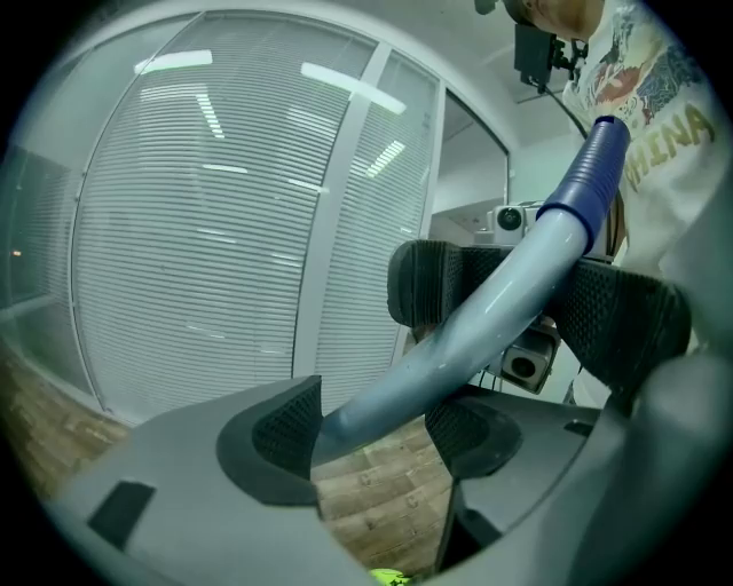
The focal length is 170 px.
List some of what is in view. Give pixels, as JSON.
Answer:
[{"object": "grey handle", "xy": [481, 321]}]

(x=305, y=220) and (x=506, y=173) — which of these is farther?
(x=506, y=173)

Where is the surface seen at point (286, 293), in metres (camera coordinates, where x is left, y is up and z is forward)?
(0.314, -0.007, 0.605)

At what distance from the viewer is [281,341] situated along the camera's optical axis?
62.2cm

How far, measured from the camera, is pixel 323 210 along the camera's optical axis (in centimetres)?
60.2

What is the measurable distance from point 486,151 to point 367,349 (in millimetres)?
2971

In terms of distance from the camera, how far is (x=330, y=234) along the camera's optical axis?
628 mm

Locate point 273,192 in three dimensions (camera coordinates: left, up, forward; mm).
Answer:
(351, 355, 520)

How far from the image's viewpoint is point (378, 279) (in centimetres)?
75.8

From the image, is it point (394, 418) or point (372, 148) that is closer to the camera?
point (394, 418)

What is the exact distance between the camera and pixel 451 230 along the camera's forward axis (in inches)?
158.27

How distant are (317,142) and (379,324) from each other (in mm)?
827

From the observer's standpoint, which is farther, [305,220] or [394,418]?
[305,220]

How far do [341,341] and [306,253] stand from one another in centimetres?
39.9

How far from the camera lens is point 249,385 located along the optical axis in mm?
586

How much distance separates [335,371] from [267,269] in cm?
52.5

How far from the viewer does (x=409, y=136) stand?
69.0 cm

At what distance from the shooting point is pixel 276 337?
61.2cm
